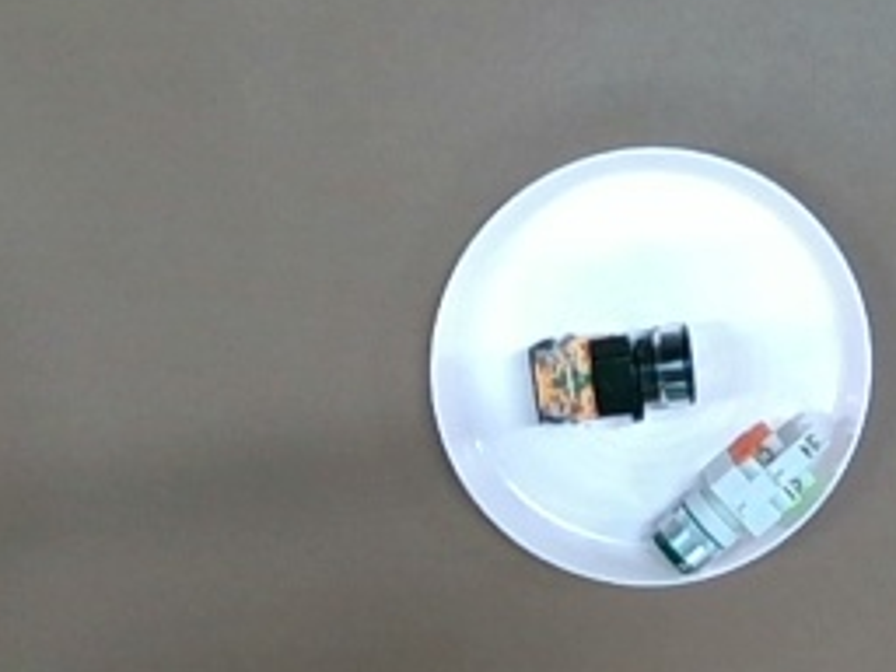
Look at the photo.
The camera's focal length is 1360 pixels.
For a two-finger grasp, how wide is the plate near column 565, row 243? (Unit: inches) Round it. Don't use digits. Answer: seven inches
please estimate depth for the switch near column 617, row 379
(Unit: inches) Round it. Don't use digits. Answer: twenty-two inches
